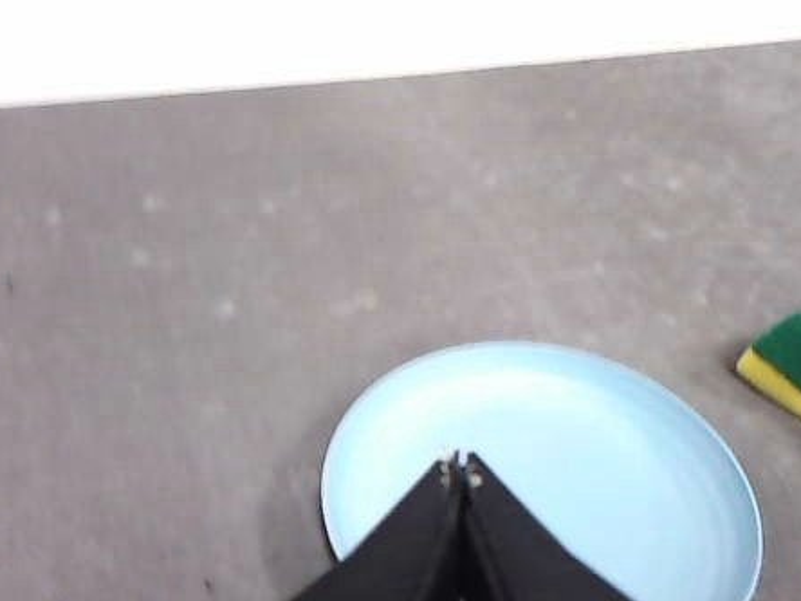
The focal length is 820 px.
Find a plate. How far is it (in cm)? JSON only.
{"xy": [603, 453], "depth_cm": 42.5}
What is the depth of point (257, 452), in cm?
41.2
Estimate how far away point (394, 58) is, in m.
0.820
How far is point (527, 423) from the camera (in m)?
0.438
